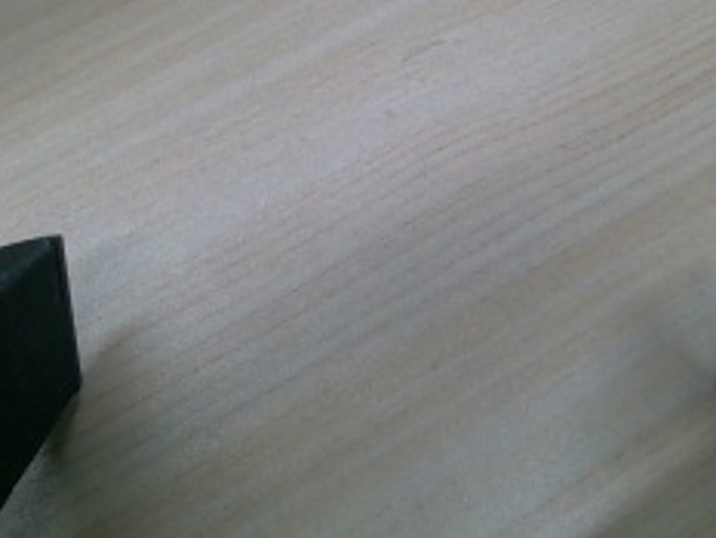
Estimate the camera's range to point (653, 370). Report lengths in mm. 103
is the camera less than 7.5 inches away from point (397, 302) yes
